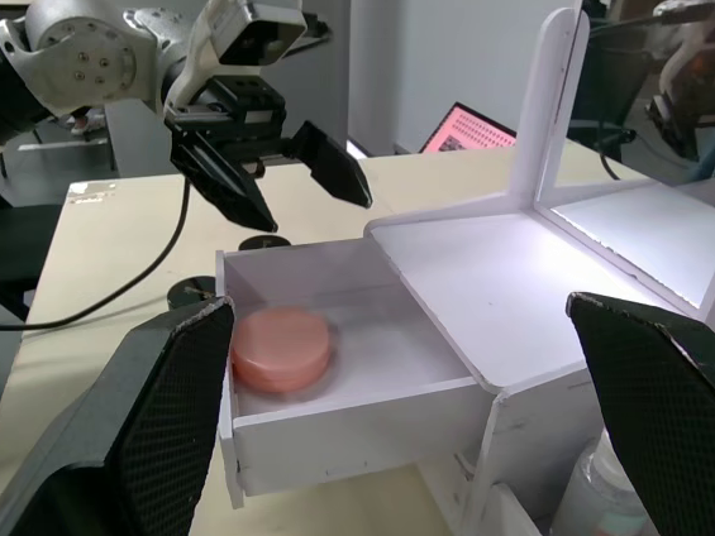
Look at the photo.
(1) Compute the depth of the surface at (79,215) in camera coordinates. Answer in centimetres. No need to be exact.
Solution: roughly 59cm
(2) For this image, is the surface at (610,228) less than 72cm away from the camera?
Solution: yes
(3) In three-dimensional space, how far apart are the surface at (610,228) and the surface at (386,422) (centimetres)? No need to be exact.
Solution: roughly 21cm
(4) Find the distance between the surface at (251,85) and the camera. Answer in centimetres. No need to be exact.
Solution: roughly 29cm
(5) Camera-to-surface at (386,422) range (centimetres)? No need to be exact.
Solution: roughly 21cm
